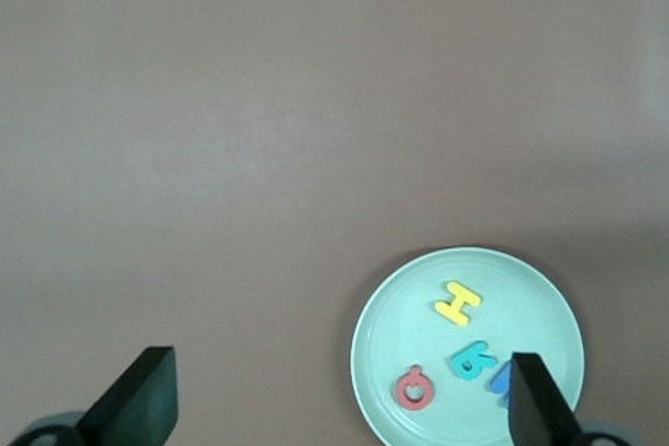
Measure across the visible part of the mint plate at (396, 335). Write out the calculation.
Real size ≈ 20.2 cm
Edges: (383, 444), (545, 277)
Size in the image = sqrt((545 - 383)^2 + (444 - 277)^2) = 233 px
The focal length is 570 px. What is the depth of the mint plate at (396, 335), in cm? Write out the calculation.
Depth = focal length * real size / size in the image = 570 * 20.2 / 233 = 49.4 cm
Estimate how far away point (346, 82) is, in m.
0.510
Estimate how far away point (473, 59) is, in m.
0.507
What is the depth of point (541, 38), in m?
0.505
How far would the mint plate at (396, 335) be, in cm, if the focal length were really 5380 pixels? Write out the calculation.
Depth = focal length * real size / size in the image = 5380 * 20.2 / 233 = 466.4 cm
